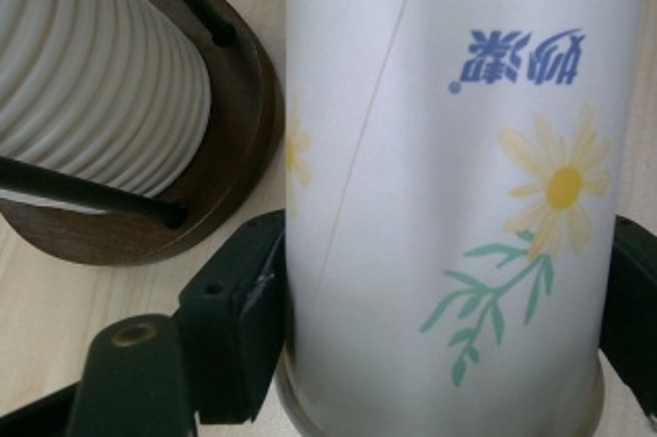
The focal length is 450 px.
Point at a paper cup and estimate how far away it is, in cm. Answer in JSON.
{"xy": [462, 60], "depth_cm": 4.6}
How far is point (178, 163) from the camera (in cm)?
14.3
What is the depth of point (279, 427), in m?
0.139
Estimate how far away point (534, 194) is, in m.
0.051
